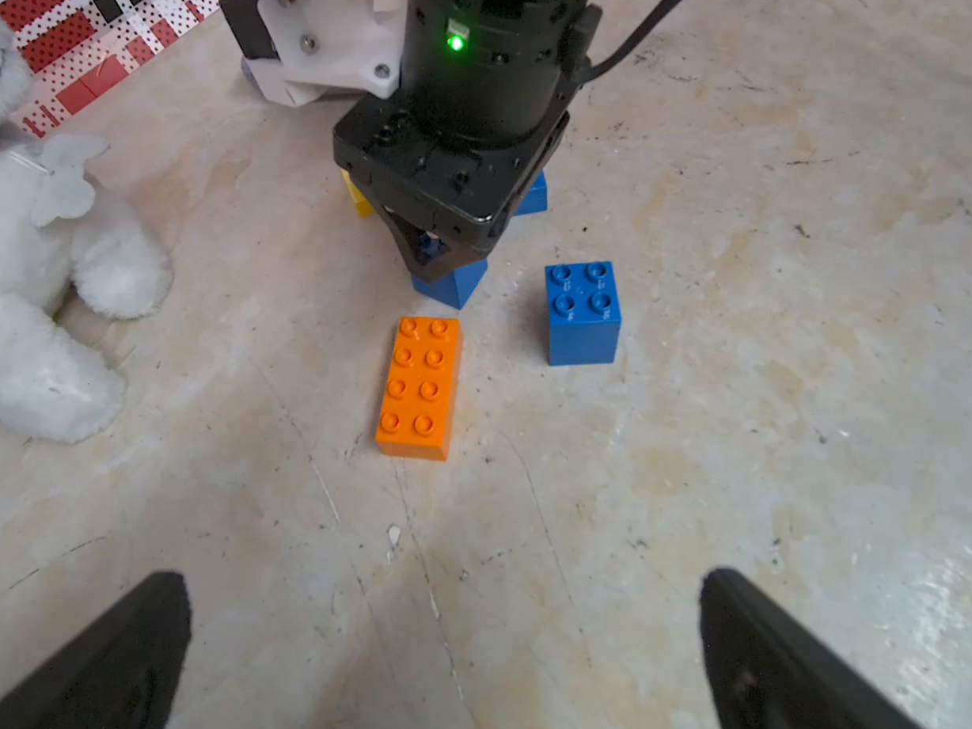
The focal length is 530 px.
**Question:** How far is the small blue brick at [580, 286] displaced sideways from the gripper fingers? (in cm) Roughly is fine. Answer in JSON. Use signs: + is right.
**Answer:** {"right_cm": 7}

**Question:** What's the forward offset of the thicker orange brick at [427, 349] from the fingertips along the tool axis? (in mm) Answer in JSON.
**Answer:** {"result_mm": 165}

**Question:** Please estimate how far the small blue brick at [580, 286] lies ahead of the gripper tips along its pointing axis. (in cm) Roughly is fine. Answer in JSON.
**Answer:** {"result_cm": 16}

